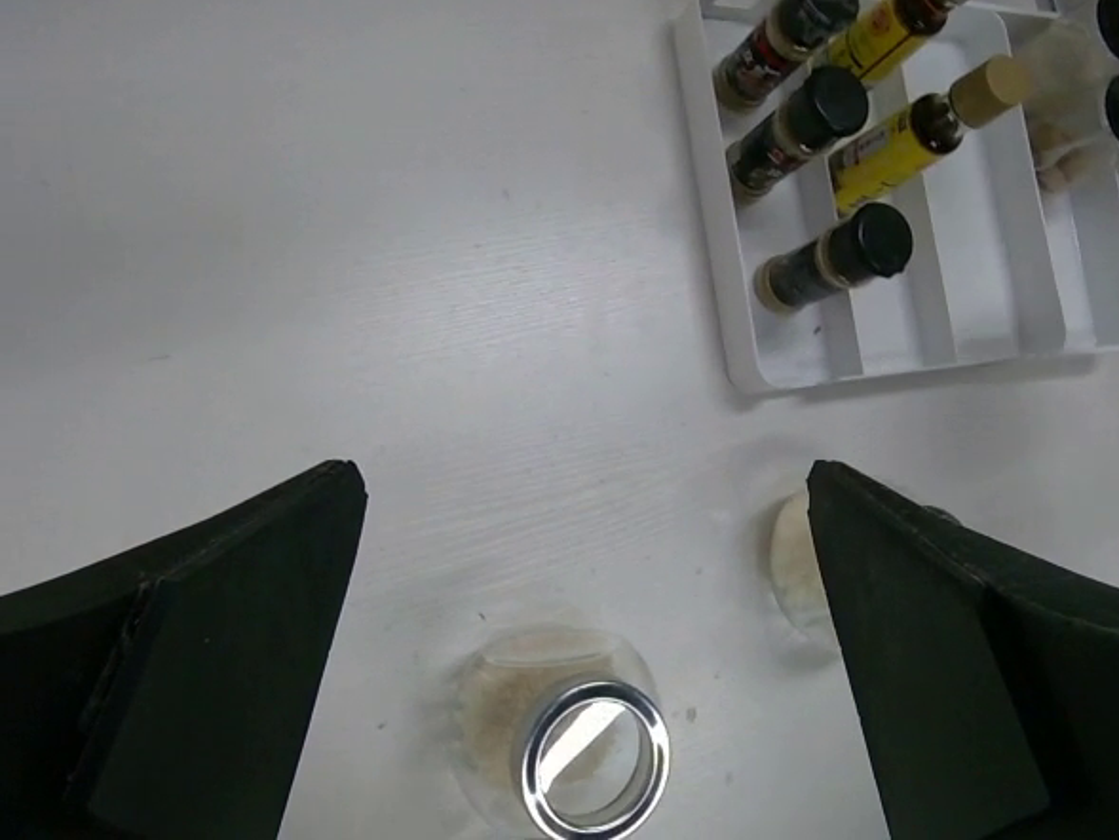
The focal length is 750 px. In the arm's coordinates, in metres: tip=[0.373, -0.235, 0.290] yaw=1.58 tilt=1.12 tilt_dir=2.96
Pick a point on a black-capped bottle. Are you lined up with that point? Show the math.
Black-capped bottle: at (867, 246)
Going straight down, the gripper lands at: (424, 516)
Gap right in the image: about 0.210 m
Gap up in the image: about 0.139 m
Image right, in the arm's axes = (cos(yaw), sin(yaw)) = (cos(1.58), sin(1.58)) = (-0.009, 1.000)
Image up, in the arm's axes = (-sin(yaw), cos(yaw)) = (-1.000, -0.009)
Move = gap right * image right + gap up * image up = 0.210 * (-0.009, 1.000) + 0.139 * (-1.000, -0.009) = (-0.141, 0.209) m
Target = tip + move = (0.373, -0.235) + (-0.141, 0.209) = (0.232, -0.026) m
Distance to move = sqrt((-0.141)^2 + 0.209^2) = 0.252 m
Lined up (within 0.02 m)? 0.252 >= 0.02, so no
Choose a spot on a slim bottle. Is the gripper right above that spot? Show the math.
Slim bottle: at (926, 132)
Going straight down, the gripper lands at: (424, 516)
Gap right in the image: about 0.253 m
Gap up in the image: about 0.211 m
Image right, in the arm's axes = (cos(yaw), sin(yaw)) = (cos(1.58), sin(1.58)) = (-0.009, 1.000)
Image up, in the arm's axes = (-sin(yaw), cos(yaw)) = (-1.000, -0.009)
Move = gap right * image right + gap up * image up = 0.253 * (-0.009, 1.000) + 0.211 * (-1.000, -0.009) = (-0.213, 0.251) m
Target = tip + move = (0.373, -0.235) + (-0.213, 0.251) = (0.160, 0.016) m
Distance to move = sqrt((-0.213)^2 + 0.251^2) = 0.329 m
Lined up (within 0.02 m)? 0.329 >= 0.02, so no
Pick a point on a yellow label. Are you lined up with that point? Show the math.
Yellow label: at (884, 156)
Going straight down, the gripper lands at: (424, 516)
Gap right in the image: about 0.250 m
Gap up in the image: about 0.210 m
Image right, in the arm's axes = (cos(yaw), sin(yaw)) = (cos(1.58), sin(1.58)) = (-0.009, 1.000)
Image up, in the arm's axes = (-sin(yaw), cos(yaw)) = (-1.000, -0.009)
Move = gap right * image right + gap up * image up = 0.250 * (-0.009, 1.000) + 0.210 * (-1.000, -0.009) = (-0.212, 0.248) m
Target = tip + move = (0.373, -0.235) + (-0.212, 0.248) = (0.161, 0.013) m
Distance to move = sqrt((-0.212)^2 + 0.248^2) = 0.326 m
Lined up (within 0.02 m)? 0.326 >= 0.02, so no
